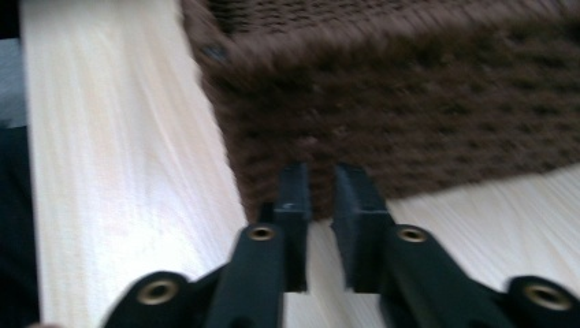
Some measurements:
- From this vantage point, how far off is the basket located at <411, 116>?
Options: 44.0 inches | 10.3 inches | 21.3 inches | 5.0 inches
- 5.0 inches
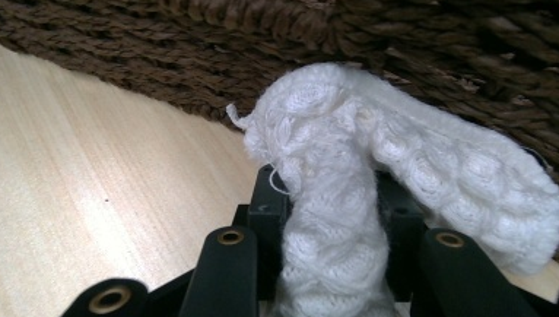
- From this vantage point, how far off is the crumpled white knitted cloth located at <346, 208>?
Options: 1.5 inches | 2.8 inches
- 2.8 inches
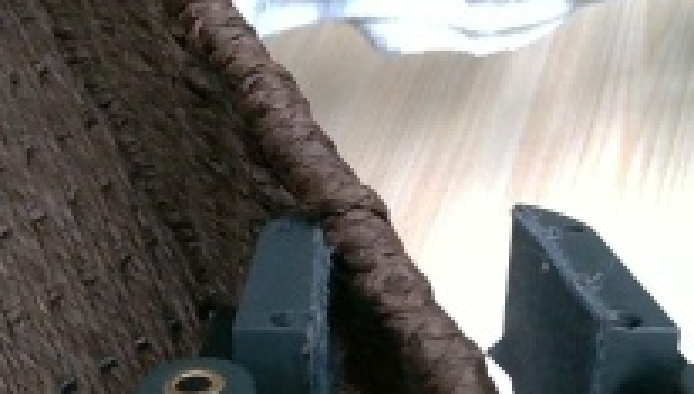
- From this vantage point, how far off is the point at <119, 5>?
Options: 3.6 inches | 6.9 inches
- 6.9 inches
